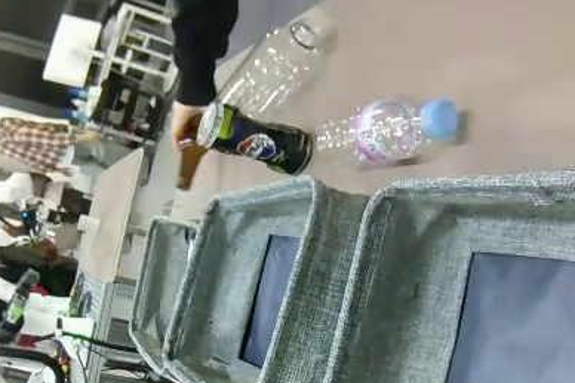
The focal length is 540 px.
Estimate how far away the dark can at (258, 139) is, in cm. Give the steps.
Actual span: about 14.0 cm
Edges: (202, 121), (310, 157)
Apparent span = sqrt((310 - 202)^2 + (157 - 121)^2) = 114 px
Distance = focal length * actual span / apparent span = 540 * 14.0 / 114 = 66.3 cm
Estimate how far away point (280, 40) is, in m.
0.80
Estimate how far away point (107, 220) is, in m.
2.58
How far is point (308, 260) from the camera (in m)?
0.42
